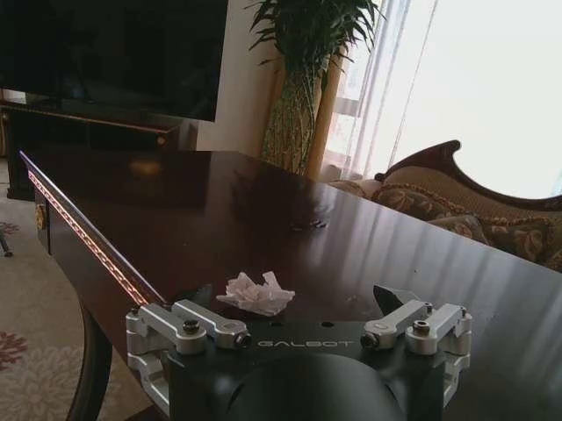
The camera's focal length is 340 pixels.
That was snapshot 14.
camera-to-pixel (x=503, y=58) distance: 1.93 m
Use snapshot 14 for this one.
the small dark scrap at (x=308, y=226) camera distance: 0.45 m
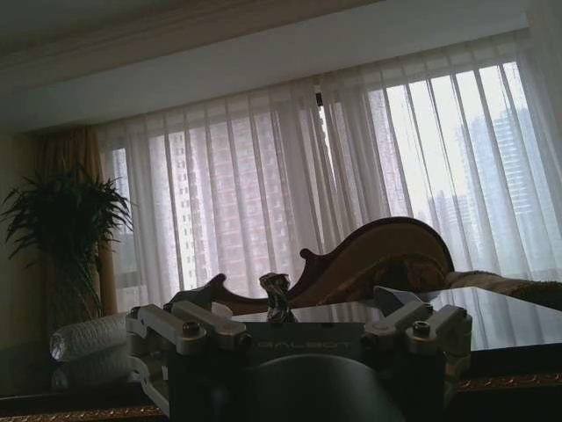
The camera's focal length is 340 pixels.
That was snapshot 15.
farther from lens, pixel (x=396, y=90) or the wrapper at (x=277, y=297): Pixel (x=396, y=90)
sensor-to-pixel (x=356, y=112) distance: 2.73 m
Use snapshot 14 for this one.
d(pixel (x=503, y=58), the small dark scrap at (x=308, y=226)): 2.12 m
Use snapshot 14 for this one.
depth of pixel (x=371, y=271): 0.36 m
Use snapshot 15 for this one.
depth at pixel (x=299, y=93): 2.80 m
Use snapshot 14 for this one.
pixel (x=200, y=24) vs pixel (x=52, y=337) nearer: Pixel (x=52, y=337)
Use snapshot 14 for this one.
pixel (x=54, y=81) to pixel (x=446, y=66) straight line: 2.44 m
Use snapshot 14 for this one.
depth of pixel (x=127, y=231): 0.36 m
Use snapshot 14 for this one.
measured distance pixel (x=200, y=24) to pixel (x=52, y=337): 1.90 m
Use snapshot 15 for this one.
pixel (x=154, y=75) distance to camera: 2.27 m
